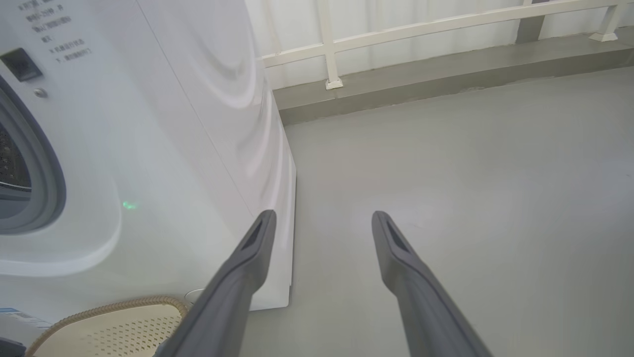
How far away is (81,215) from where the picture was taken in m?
0.292

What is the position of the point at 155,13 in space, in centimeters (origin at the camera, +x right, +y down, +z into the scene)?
(-13.5, -15.6, 19.8)

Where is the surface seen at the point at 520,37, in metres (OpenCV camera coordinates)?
(0.939, -0.735, 1.061)

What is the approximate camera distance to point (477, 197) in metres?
0.574

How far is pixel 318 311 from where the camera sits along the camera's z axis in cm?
45.8

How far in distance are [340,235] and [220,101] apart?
388mm

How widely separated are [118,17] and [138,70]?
1.35 inches

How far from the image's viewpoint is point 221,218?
274 mm

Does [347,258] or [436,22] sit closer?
[347,258]

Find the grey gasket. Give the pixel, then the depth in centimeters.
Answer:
(47,169), 24.3 centimeters

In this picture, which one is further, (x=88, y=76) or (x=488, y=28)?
(x=488, y=28)

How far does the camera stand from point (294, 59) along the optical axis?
0.995 m

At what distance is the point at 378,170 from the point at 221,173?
20.89 inches

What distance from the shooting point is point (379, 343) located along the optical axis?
39.9 centimetres

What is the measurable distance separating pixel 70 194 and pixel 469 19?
4.262 ft

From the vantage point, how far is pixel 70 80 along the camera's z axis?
0.555 feet

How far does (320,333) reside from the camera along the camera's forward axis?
0.428 m

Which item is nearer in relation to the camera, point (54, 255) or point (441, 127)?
point (54, 255)
